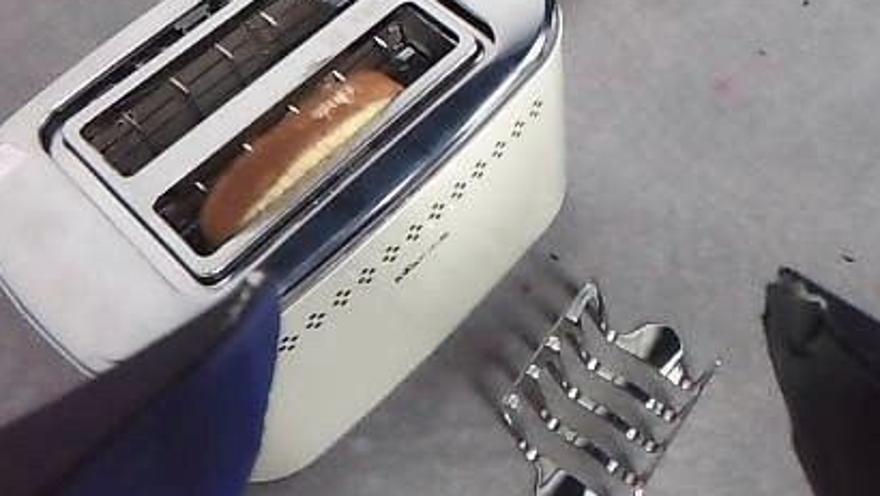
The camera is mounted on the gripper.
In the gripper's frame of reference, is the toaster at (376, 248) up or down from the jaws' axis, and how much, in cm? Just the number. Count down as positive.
11.8

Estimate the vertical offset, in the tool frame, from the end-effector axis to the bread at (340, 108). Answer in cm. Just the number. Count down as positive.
7.1

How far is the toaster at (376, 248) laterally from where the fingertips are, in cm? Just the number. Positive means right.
-6.0

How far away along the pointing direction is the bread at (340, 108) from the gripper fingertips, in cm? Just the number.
26.7

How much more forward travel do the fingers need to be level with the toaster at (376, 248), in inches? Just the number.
9.2

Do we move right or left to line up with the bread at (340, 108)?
left

